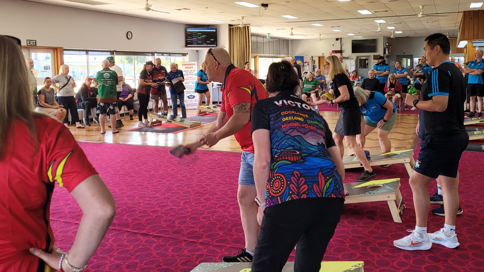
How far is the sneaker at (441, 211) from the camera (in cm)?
478.2
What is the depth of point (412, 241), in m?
3.861
